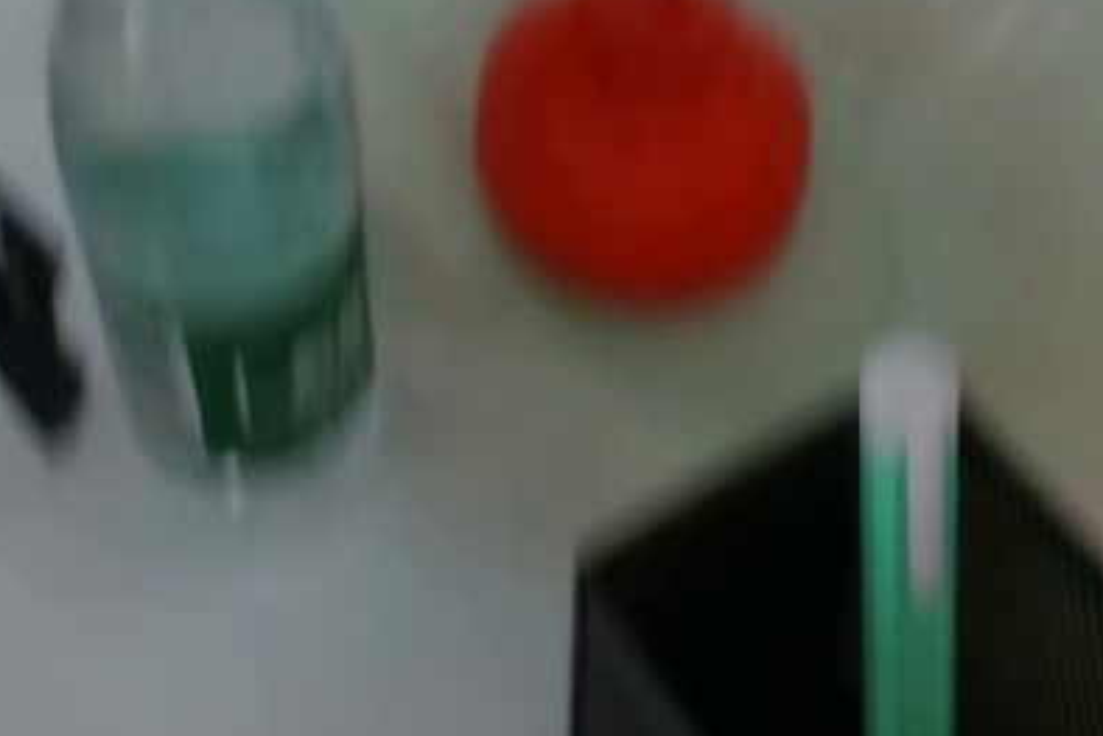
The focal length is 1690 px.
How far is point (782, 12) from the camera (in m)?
0.465
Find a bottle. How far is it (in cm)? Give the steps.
Location: (202, 121)
Endpoints: (50, 102), (345, 65)
Size in pixels = √((345 - 50)² + (102 - 65)²) = 297 px
Real size ≈ 5.8 cm
Distance from the camera = focal length · real size / size in pixels = 1690 · 5.8 / 297 = 33.0 cm
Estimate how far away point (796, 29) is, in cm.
46.4
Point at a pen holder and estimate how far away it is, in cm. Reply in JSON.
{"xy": [720, 659], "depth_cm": 26.7}
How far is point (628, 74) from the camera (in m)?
0.397
